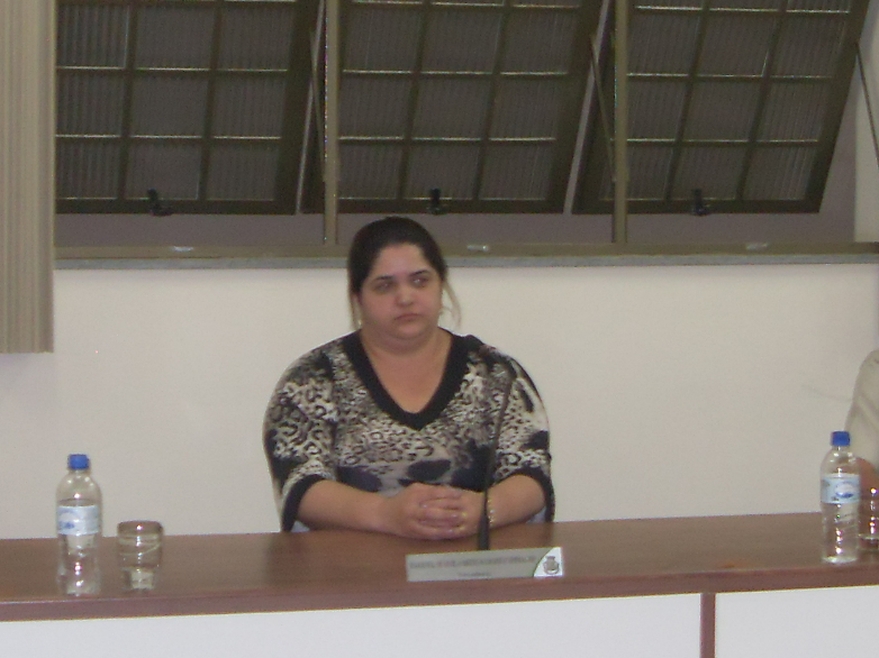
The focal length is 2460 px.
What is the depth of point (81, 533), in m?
3.555
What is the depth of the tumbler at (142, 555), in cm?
372.1
